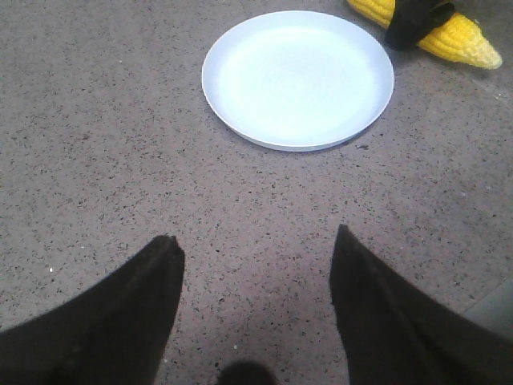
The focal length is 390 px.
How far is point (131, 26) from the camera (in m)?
0.459
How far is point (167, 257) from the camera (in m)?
0.107
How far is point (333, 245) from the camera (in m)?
0.303
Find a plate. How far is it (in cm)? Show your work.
Location: (298, 80)
Opposite edges: (202, 81), (393, 81)
Apparent size = 393 − 202 = 191 px
Real size ≈ 18.0 cm
Distance = focal length × real size / apparent size = 390 × 18.0 / 191 = 36.8 cm
